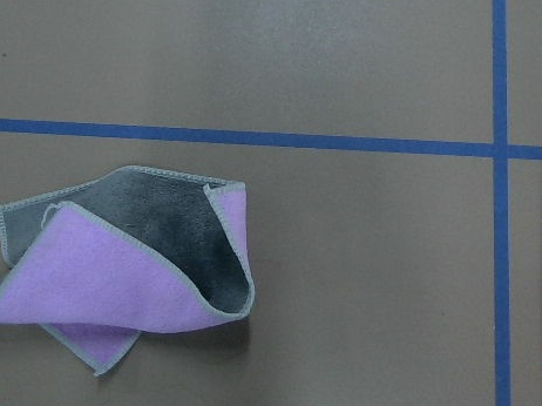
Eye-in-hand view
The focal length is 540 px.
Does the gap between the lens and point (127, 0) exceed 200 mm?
Yes.

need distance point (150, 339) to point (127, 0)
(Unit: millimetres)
About 261 mm.

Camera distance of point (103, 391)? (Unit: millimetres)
About 382 mm.

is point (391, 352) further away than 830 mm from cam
No.

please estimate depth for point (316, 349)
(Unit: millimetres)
About 385 mm.

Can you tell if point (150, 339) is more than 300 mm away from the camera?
Yes.

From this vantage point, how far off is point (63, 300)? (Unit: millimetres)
About 352 mm.

